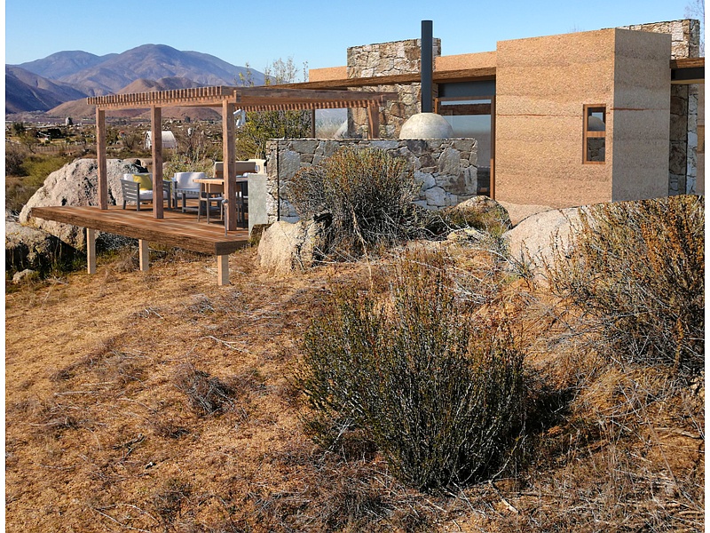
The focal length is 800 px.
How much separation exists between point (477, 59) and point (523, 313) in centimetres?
1365

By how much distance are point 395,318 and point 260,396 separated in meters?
1.66

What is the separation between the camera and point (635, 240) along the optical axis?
5.72 meters

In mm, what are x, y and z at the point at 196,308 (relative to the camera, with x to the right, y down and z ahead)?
(-1781, 474, 8977)

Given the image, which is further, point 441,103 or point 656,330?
point 441,103

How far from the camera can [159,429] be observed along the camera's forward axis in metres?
6.10

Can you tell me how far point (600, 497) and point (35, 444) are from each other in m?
4.26

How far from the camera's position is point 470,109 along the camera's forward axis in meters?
16.6

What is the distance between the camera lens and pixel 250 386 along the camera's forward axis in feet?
21.5

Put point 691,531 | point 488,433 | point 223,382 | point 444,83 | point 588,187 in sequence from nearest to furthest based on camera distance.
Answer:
1. point 691,531
2. point 488,433
3. point 223,382
4. point 588,187
5. point 444,83

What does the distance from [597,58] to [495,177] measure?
270 centimetres

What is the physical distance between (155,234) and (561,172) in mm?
6843

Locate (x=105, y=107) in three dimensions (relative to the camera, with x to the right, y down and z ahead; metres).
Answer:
(-4.28, -2.72, 13.70)

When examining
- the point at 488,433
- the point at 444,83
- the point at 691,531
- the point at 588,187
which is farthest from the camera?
the point at 444,83

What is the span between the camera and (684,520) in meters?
4.23

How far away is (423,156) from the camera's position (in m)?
11.9

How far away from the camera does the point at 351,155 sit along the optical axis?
35.0ft

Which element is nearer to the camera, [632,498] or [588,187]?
[632,498]

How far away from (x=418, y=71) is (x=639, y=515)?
1583cm

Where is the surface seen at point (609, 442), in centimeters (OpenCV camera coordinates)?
(158, 110, 498)

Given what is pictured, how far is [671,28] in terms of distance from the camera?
16297 mm

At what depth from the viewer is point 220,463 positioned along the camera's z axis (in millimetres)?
5465

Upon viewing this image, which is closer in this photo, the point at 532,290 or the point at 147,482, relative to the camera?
the point at 147,482
